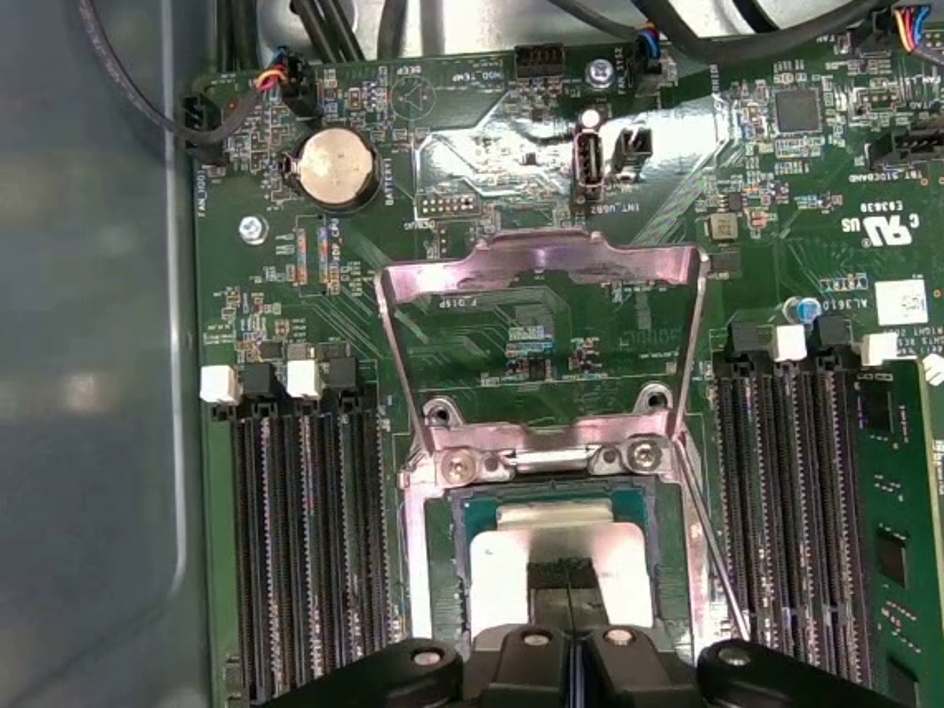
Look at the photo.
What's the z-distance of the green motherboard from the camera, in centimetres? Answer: approx. 17.2 centimeters
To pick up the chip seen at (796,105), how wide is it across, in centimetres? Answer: approx. 1.2 centimeters
